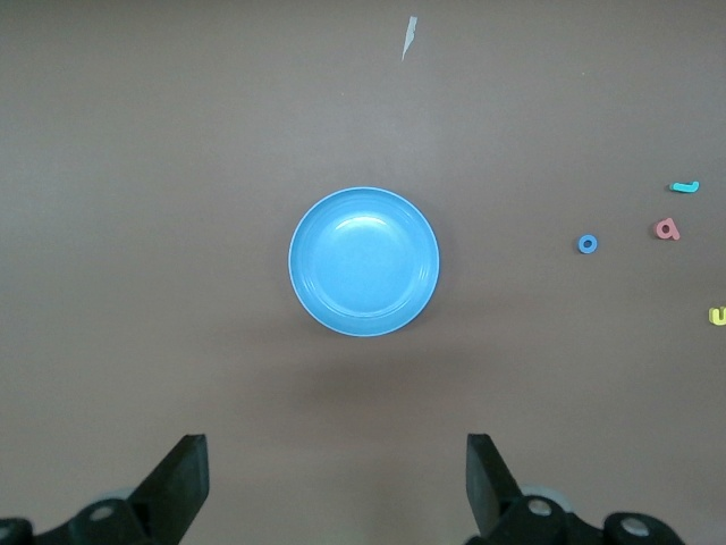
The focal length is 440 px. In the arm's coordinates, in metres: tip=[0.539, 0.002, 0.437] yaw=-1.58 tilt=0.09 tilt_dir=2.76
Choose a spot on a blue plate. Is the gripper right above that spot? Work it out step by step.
Blue plate: at (364, 250)
Spot straight below the gripper: (370, 267)
Gap right in the image: about -0.007 m
Gap up in the image: about 0.023 m
Image right, in the arm's axes = (cos(yaw), sin(yaw)) = (cos(-1.58), sin(-1.58)) = (-0.009, -1.000)
Image up, in the arm's axes = (-sin(yaw), cos(yaw)) = (1.000, -0.009)
Move = gap right * image right + gap up * image up = -0.007 * (-0.009, -1.000) + 0.023 * (1.000, -0.009) = (0.023, 0.007) m
Goal = tip + move = (0.539, 0.002) + (0.023, 0.007) = (0.562, 0.009) m
Distance to move = sqrt(0.023^2 + 0.007^2) = 0.024 m
Lined up (within 0.02 m)? 0.024 >= 0.02, so no
